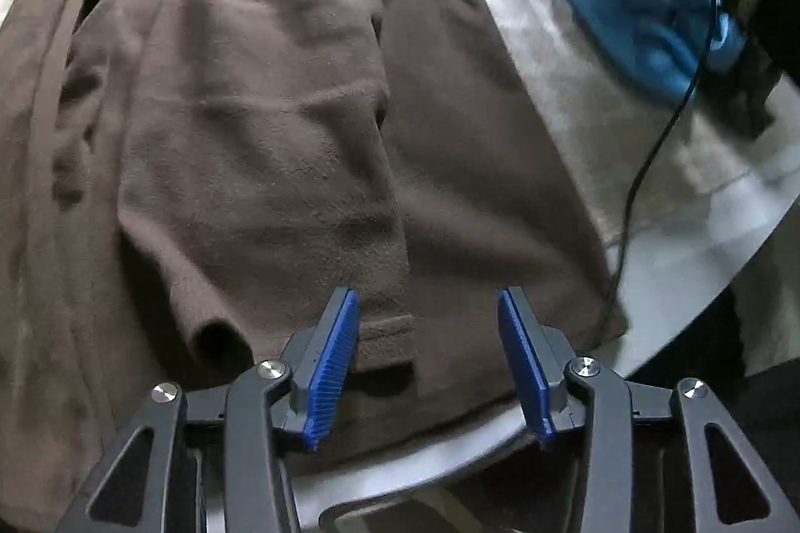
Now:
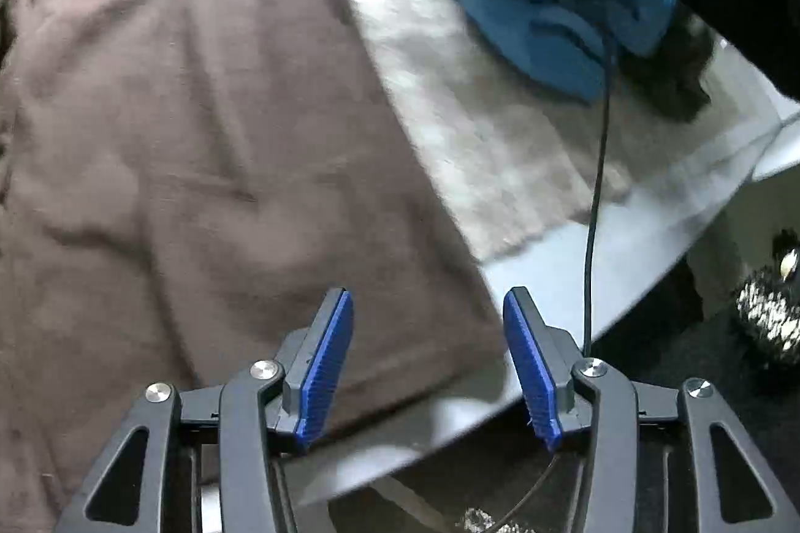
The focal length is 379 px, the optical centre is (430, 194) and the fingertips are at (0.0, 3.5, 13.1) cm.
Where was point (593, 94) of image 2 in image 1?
[681, 103]
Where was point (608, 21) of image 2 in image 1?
[691, 36]
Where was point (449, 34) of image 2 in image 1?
[561, 31]
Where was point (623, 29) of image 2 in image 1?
[705, 46]
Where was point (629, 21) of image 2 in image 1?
[710, 39]
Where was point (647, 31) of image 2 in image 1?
[727, 51]
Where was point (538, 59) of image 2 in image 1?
[642, 65]
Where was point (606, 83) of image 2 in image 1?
[690, 95]
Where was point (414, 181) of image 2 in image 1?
[548, 166]
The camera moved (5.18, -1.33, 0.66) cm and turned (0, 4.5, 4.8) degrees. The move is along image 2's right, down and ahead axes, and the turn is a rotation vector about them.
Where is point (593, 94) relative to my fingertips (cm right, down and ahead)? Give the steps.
Same point in image 1: (681, 103)
Lens distortion: too large to triangulate
Depth ~ 24.9 cm
Right of the camera ~ 11.7 cm
Down from the camera ~ -7.3 cm
Offset = (right, down, depth) - fingertips = (11.7, -7.3, 24.9) - (0.0, 3.5, 13.1) = (11.7, -10.8, 11.8) cm
Is that point where the fingertips would close? no
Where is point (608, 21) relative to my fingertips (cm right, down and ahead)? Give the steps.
Same point in image 1: (691, 36)
Lens distortion: too large to triangulate
Depth ~ 25.0 cm
Right of the camera ~ 13.9 cm
Down from the camera ~ -13.6 cm
Offset = (right, down, depth) - fingertips = (13.9, -13.6, 25.0) - (0.0, 3.5, 13.1) = (13.9, -17.1, 11.9) cm
Is that point where the fingertips would close? no
